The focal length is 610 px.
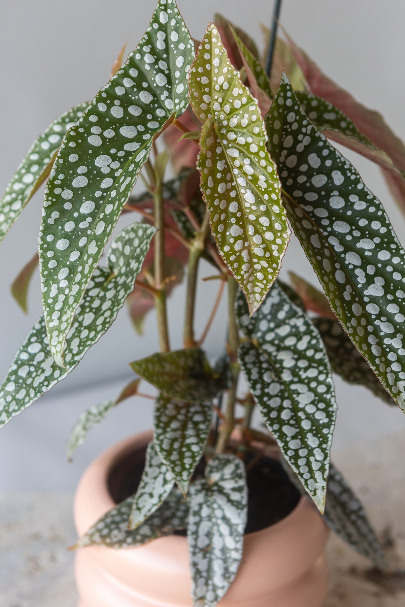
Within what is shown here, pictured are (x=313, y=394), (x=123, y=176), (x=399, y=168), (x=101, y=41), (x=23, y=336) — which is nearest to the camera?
(x=123, y=176)

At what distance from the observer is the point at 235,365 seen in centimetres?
71

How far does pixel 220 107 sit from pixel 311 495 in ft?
1.07

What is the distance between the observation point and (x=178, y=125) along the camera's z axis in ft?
1.66

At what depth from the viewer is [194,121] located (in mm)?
746

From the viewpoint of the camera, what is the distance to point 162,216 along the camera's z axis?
64 cm

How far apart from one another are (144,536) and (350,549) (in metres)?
0.53

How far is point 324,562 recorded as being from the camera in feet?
2.59

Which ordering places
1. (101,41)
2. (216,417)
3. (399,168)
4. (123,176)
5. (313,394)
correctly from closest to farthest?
1. (123,176)
2. (313,394)
3. (399,168)
4. (216,417)
5. (101,41)

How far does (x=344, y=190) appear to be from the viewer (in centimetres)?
49

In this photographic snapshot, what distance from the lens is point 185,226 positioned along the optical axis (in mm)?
713

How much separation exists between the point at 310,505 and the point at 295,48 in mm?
556

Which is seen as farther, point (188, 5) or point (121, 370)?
point (121, 370)

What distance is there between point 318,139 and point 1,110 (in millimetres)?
808

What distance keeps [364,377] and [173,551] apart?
0.30 meters

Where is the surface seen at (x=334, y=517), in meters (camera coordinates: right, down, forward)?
(0.17, 0.27, 0.77)

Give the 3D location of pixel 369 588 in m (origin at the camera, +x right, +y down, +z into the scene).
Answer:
(0.27, 0.46, 0.97)

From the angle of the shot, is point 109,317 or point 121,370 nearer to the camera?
point 109,317

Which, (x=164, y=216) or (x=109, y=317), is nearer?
(x=109, y=317)

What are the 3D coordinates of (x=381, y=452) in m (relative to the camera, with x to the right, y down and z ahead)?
(0.39, 0.32, 1.31)

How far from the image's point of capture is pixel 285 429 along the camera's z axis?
55cm

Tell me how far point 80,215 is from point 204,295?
42.6 inches

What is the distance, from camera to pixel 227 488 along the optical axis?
697mm
